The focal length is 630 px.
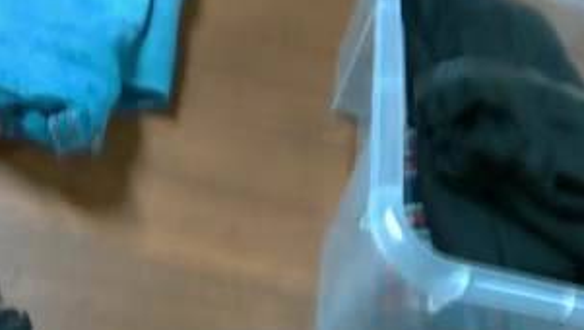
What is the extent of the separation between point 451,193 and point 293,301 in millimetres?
104

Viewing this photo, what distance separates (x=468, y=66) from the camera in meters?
0.318

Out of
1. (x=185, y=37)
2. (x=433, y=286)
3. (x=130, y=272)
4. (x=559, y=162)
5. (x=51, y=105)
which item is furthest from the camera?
(x=185, y=37)

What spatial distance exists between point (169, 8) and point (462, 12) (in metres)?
0.185

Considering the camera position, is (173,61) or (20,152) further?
(173,61)

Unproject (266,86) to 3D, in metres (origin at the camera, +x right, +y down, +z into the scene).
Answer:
(-0.016, -0.054, 0.429)

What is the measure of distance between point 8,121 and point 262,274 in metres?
0.156

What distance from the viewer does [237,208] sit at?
1.203 ft

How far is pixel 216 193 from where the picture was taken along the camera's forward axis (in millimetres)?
369

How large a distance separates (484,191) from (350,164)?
127mm

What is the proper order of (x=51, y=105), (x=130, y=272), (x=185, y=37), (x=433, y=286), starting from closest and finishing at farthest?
1. (x=433, y=286)
2. (x=51, y=105)
3. (x=130, y=272)
4. (x=185, y=37)

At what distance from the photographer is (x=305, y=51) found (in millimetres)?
458

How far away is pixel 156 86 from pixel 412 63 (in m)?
0.150

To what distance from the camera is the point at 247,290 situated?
1.114 ft

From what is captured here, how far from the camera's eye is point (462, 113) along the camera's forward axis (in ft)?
0.992

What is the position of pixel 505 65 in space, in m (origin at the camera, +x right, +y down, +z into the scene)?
(0.113, -0.053, 0.323)

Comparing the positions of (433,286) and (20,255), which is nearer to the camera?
(433,286)

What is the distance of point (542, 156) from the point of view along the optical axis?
280mm

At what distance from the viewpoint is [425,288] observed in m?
0.217

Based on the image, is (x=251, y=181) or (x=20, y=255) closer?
(x=20, y=255)

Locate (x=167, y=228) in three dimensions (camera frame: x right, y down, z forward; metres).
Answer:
(-0.066, 0.033, 0.349)

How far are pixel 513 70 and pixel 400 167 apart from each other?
12.6cm

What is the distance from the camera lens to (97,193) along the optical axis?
350 millimetres
